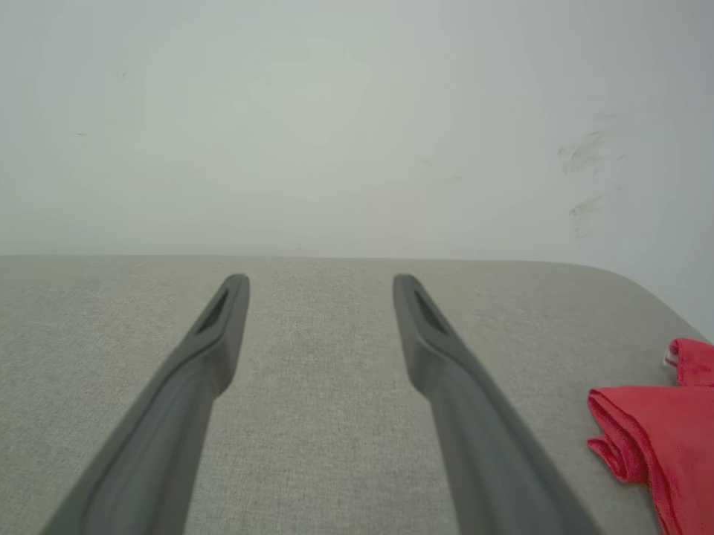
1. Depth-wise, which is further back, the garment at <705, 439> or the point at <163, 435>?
The garment at <705, 439>, by depth.
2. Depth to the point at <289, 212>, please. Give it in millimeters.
Close to 640 millimeters.
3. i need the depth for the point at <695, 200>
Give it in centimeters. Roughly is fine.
Close to 61 centimeters.
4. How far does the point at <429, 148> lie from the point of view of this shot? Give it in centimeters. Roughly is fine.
Depth: 58 centimeters.
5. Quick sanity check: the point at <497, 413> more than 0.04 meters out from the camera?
Yes.
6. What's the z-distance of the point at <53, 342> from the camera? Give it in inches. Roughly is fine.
Its depth is about 13 inches.
